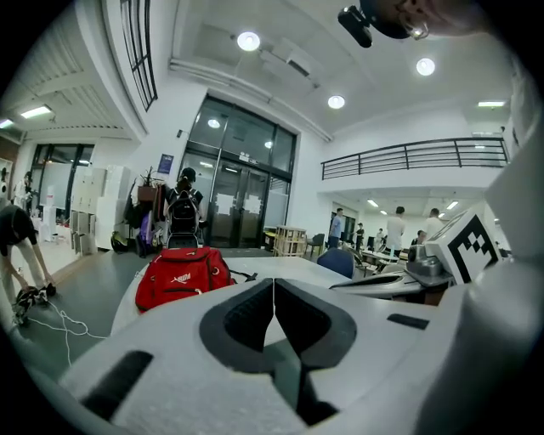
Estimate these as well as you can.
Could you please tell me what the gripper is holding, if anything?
The gripper does not appear to be holding anything.
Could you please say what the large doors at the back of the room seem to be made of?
They seem to be made of glass panels set in dark frames.
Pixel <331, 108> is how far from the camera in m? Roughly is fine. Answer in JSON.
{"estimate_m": 3.3}
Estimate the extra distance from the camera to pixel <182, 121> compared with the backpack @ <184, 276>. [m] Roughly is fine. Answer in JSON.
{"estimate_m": 1.9}
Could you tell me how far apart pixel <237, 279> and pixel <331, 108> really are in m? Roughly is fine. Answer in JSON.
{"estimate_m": 5.3}
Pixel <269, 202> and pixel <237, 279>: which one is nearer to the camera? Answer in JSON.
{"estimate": "pixel <237, 279>"}
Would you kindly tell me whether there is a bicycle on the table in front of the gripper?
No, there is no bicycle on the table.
